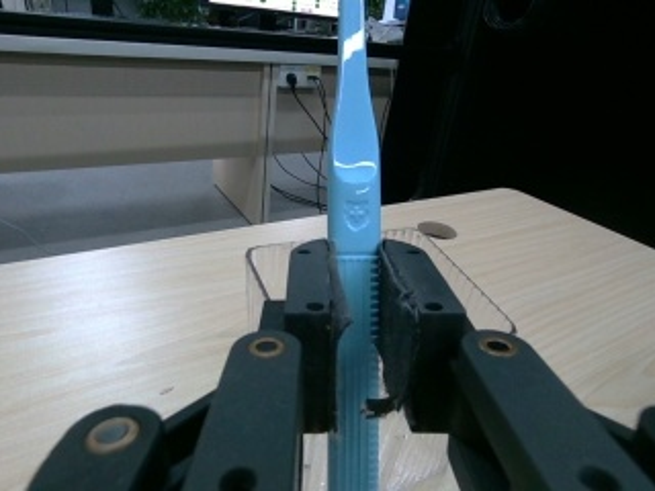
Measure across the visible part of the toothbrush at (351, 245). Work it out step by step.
True span ≈ 1.0 cm
Opposite edges: (334, 245), (377, 245)
Span in the image = 377 − 334 = 43 px
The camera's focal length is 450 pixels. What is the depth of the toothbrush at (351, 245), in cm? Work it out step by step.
Depth = focal length × true span / span in the image = 450 × 1.0 / 43 = 10.5 cm
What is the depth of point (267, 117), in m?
1.83
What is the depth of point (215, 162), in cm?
247.4
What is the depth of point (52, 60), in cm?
139.1
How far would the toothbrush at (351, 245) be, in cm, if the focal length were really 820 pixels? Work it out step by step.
Depth = focal length × true span / span in the image = 820 × 1.0 / 43 = 19.1 cm
